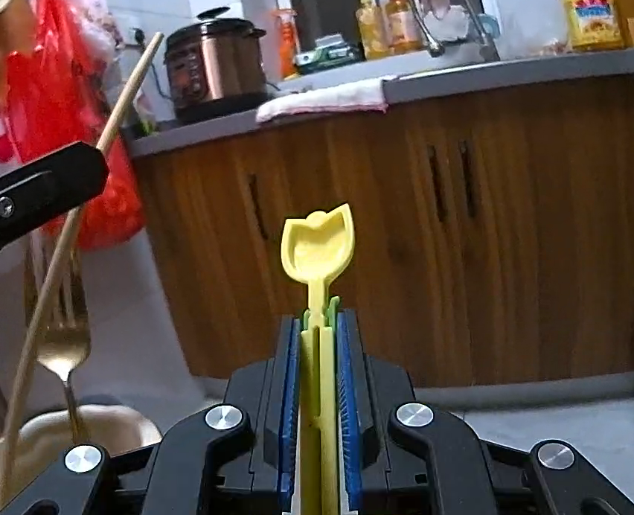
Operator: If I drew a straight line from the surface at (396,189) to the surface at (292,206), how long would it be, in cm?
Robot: 24 cm
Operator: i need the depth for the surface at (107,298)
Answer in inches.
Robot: 41 in
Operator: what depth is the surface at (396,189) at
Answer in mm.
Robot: 909 mm
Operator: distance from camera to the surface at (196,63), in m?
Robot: 1.05 m
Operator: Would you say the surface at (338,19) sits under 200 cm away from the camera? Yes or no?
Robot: yes
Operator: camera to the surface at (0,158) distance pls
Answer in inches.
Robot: 24 in
